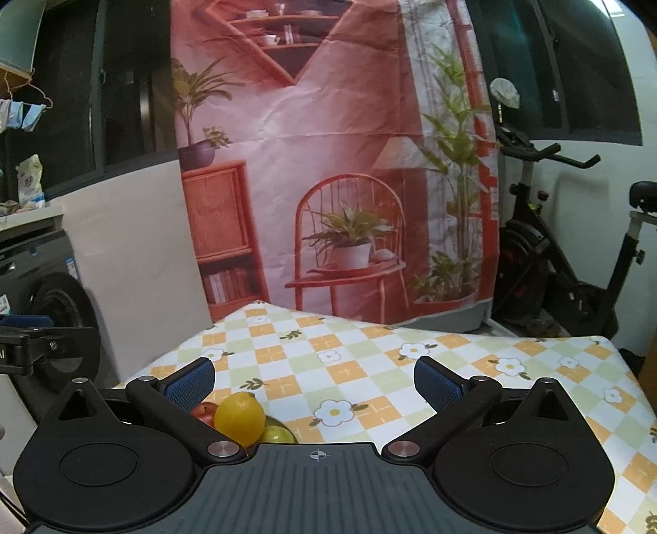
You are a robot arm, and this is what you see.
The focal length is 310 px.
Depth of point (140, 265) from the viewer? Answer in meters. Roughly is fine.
The camera is 1.16m from point (140, 265).
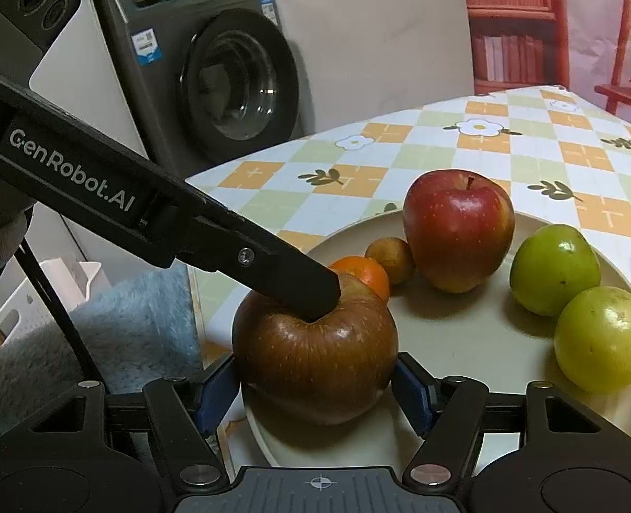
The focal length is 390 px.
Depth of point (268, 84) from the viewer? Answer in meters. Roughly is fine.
The camera is 1.12m from point (268, 84).
